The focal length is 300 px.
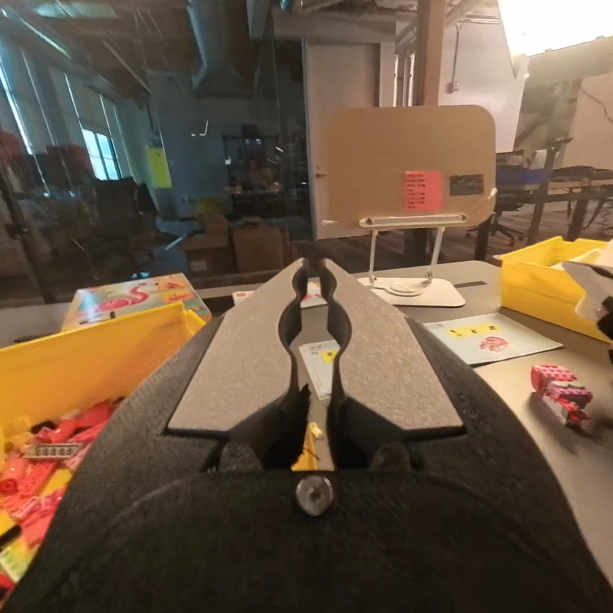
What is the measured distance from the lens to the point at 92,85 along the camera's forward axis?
4.374m

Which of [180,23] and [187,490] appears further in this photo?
[180,23]

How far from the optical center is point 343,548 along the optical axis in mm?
46

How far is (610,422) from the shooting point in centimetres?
31.0

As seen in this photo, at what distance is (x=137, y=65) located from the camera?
13.536ft

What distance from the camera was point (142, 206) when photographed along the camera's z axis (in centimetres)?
397.5

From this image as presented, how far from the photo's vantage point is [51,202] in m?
3.391

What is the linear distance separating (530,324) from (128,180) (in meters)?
4.380

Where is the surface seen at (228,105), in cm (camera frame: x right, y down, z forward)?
(-112.7, -296.9, 425.2)

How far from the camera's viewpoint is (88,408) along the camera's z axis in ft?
1.185

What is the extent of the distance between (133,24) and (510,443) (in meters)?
5.336

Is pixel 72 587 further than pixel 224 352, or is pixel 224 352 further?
pixel 224 352

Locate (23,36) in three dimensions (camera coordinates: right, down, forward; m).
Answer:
(-3.558, -3.439, 3.740)

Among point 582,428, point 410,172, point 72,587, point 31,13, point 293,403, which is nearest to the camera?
point 72,587

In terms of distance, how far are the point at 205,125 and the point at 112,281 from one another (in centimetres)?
276.1

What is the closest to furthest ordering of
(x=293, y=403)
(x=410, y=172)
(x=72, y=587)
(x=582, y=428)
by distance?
(x=72, y=587), (x=293, y=403), (x=582, y=428), (x=410, y=172)

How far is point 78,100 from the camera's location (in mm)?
4404

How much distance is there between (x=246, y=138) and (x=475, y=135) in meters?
4.538

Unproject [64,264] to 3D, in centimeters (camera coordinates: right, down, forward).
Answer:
(-273.3, -50.2, 349.5)

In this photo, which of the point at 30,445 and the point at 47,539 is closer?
the point at 47,539

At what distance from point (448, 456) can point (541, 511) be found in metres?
0.016

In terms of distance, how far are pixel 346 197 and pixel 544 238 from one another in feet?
13.481

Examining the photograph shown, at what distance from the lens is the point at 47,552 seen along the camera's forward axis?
51mm
